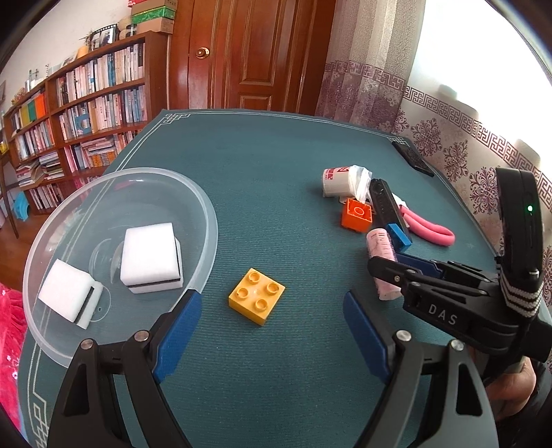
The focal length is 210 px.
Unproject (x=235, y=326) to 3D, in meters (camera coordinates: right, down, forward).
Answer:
(-0.028, 0.069, 0.150)

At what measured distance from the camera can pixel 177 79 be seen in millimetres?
841

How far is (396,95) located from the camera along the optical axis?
0.491 m

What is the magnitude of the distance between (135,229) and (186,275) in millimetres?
62

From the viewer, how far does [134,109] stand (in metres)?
0.803

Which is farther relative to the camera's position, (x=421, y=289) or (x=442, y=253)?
(x=442, y=253)

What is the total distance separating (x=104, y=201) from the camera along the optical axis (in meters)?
0.203

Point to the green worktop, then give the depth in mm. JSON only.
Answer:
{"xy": [276, 165], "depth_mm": 311}

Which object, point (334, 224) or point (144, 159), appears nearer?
point (334, 224)

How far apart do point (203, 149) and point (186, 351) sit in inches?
12.03

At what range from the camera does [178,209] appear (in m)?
0.206

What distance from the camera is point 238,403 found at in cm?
11.0

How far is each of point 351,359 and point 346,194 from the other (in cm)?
18.6

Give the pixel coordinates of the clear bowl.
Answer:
[207, 221]

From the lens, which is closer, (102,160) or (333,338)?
(333,338)

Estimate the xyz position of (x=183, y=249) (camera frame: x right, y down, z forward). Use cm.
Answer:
(-8.3, 1.3, 18.5)

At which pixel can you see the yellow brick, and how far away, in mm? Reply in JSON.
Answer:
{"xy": [256, 296], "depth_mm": 150}

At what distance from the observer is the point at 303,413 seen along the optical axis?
0.109 metres

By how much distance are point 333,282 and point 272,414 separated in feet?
0.411

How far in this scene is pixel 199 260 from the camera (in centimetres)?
14.2
